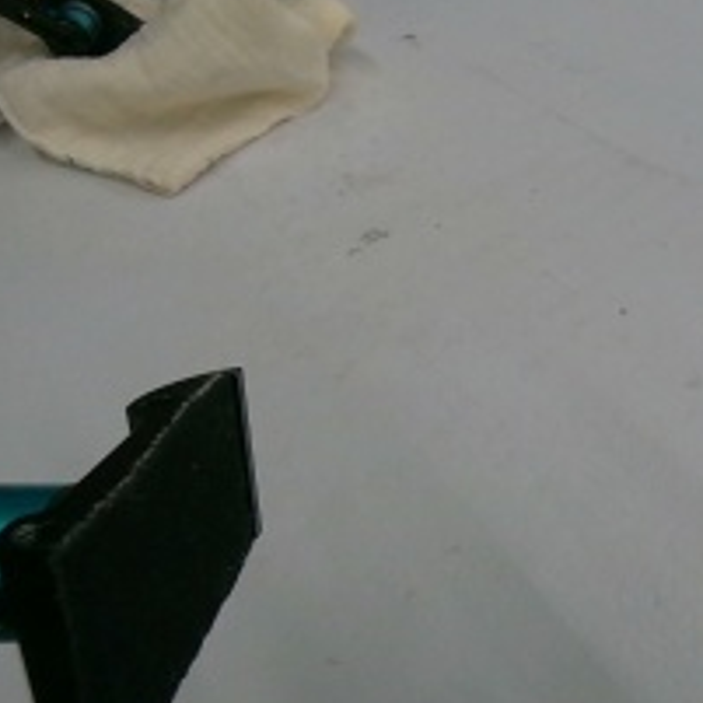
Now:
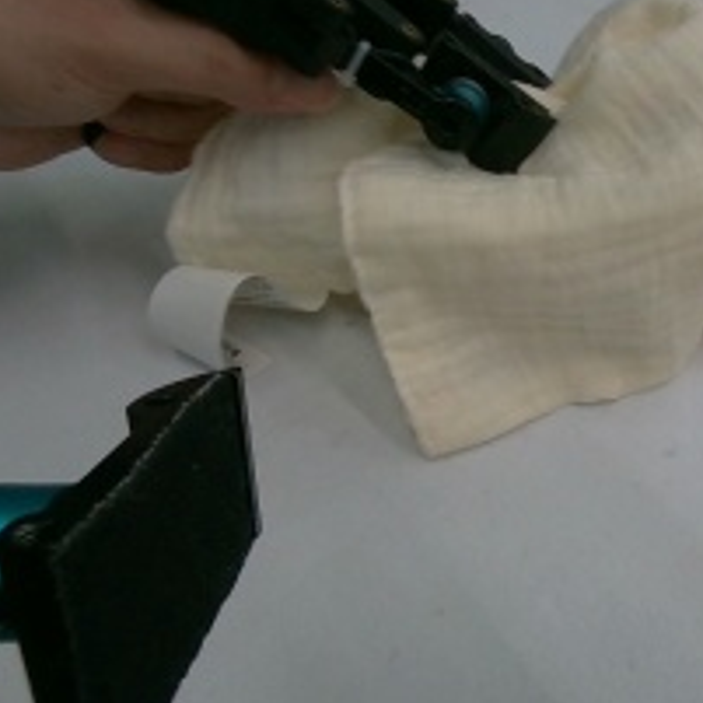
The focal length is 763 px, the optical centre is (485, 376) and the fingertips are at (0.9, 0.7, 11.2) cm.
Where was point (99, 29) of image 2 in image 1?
out of view
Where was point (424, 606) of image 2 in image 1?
[439, 542]
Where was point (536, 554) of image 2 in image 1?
[555, 487]
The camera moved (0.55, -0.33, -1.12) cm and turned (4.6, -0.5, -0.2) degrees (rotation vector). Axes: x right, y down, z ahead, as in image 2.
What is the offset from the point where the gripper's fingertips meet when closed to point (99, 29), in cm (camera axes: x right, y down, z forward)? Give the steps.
Match in image 1: out of view, so can't triangulate
Depth by eye ~ 19.9 cm
Right of the camera ~ -10.2 cm
Down from the camera ~ -9.2 cm
Offset = (right, down, depth) - fingertips = (-10.2, -9.2, 19.9) - (0.9, 0.7, 11.2) = (-11.1, -9.9, 8.7) cm
If I closed now, would that point be between the fingertips? no
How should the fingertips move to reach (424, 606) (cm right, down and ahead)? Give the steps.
Match in image 1: (439, 542)
Lens distortion: small
Without the rotation = (439, 542) rotated by (-4.6, 0.5, 0.2) degrees = (444, 607)
Disparity in x = 444 - 424 = 20 px
Pixels from centre = 444 - 485 = -41 px
Depth = (focal length * move right - pixels from centre * move ahead) / disparity = (763 * 0.55 - (-41) * (-1.12)) / 20 = (419.65 - 45.92) / 20 = 373.73 / 20 = 18.7 cm
Right of the camera = (x - centre x) * depth / focal length = (424 - 485) * 18.7 / 763 = -1.5 cm
Down from the camera = (y - centre y) * depth / focal length = (606 - 376) * 18.7 / 763 = 5.6 cm
Offset = (right, down, depth) - fingertips = (-1.5, 5.6, 18.7) - (0.9, 0.7, 11.2) = (-2.4, 4.9, 7.5) cm
If I closed now, would that point be between the fingertips? no
